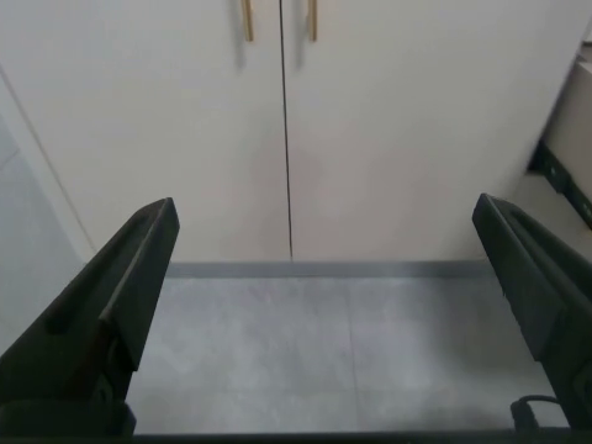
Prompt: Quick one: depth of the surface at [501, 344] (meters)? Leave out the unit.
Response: 0.828

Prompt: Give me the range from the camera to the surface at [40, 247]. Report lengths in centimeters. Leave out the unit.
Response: 73.8

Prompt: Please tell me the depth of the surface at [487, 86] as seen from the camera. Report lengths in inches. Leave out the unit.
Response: 23.0

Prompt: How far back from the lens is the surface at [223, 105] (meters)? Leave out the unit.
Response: 0.615

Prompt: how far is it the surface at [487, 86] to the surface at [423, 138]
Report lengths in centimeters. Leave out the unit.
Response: 11.8

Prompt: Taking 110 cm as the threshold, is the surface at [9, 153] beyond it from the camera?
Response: no

